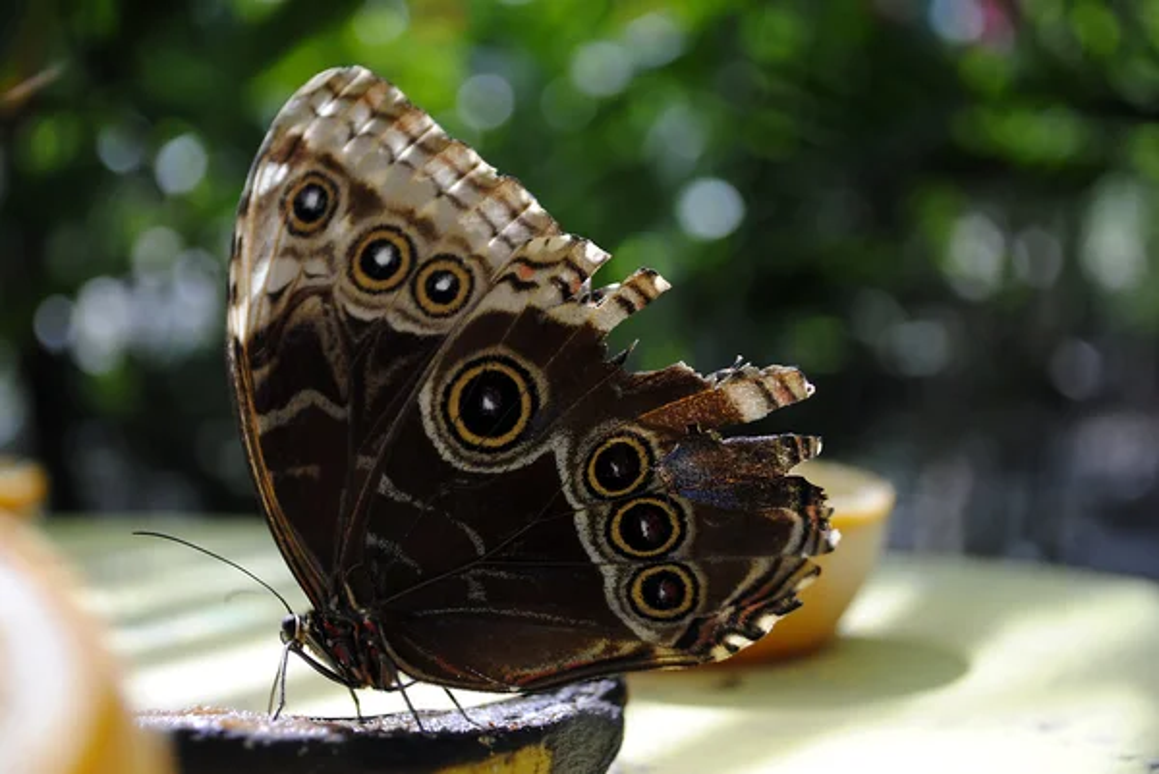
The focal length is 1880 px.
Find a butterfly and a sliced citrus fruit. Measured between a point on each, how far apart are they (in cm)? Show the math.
Butterfly: pixel (483, 427), depth: about 26.2 cm
Sliced citrus fruit: pixel (839, 566), depth: about 32.2 cm
Offset in the image plane: about 6.3 cm
Depth offset = 32.2 - 26.2 = 6.0 cm
Total distance = sqrt(offset in the image plane^2 + depth offset^2) = sqrt(6.3^2 + 6.0^2) = 8.7 cm
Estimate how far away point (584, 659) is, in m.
0.26
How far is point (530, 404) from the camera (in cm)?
26.2
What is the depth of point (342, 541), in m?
0.26
